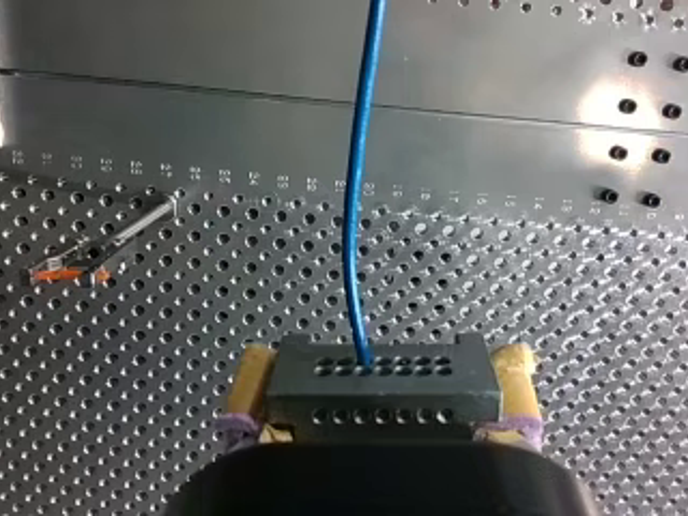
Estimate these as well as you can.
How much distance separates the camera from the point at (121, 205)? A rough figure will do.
It's 0.46 m away.
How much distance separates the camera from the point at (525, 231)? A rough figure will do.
It's 0.45 m away.
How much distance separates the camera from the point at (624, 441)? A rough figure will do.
It's 0.50 m away.
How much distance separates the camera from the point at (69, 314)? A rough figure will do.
It's 0.49 m away.
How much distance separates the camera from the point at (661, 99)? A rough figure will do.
It's 0.43 m away.
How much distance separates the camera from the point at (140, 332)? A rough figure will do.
It's 0.49 m away.
